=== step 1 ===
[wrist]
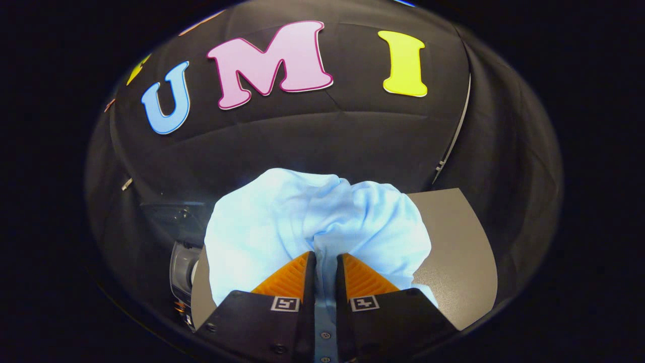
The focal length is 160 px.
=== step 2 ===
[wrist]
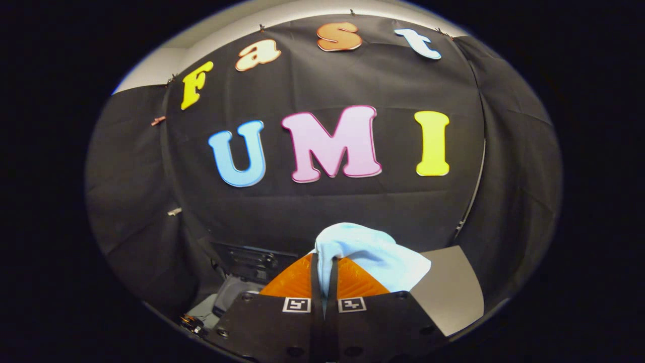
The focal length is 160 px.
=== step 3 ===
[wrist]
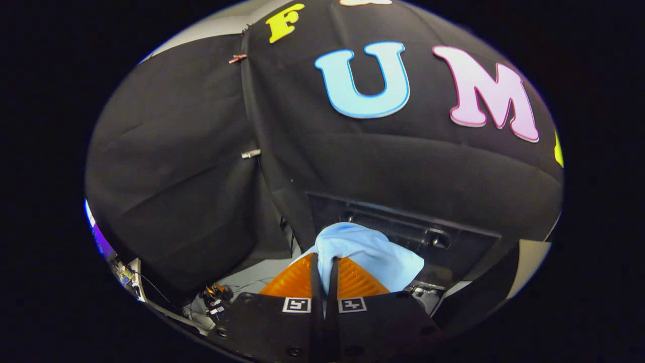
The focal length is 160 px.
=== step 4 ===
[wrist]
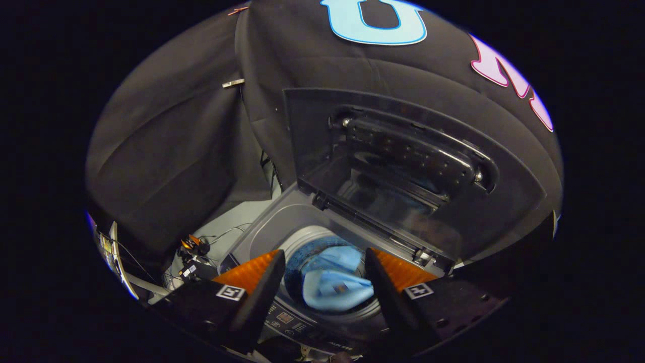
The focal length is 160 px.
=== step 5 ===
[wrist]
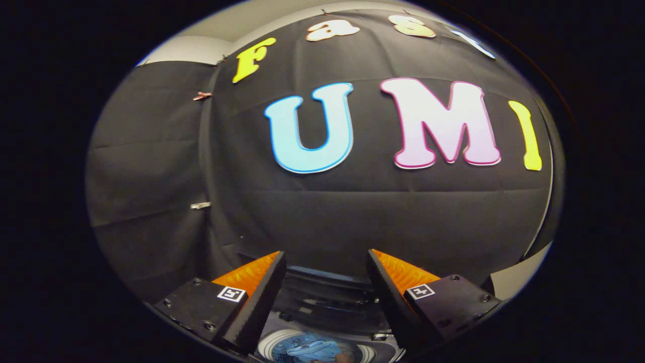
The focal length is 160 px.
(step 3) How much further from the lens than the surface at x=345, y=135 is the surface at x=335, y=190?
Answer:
0.191 m.
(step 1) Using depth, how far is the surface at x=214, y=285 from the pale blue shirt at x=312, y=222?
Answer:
0.141 m.
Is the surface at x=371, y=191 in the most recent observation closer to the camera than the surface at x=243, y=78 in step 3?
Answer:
Yes.
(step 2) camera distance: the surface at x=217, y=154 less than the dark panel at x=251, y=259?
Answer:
No.
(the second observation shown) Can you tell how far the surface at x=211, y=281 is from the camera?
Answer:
1.001 m.
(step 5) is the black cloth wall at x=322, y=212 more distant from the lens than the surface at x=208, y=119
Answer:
No.
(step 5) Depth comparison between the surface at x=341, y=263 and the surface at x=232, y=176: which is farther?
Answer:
The surface at x=232, y=176.
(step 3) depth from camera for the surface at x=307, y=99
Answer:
0.584 m.
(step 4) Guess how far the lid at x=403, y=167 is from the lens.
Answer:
0.185 m.
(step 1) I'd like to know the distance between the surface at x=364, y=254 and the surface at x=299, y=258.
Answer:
0.058 m.
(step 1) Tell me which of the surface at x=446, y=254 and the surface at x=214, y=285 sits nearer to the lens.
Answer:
The surface at x=214, y=285.
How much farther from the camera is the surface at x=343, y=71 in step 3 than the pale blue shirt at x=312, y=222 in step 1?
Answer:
0.268 m.
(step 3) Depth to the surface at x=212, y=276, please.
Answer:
0.888 m.
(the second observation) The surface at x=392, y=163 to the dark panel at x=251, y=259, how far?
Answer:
0.629 m.
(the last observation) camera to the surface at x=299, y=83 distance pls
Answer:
0.485 m.
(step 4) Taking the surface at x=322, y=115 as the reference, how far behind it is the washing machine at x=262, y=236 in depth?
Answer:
0.104 m.
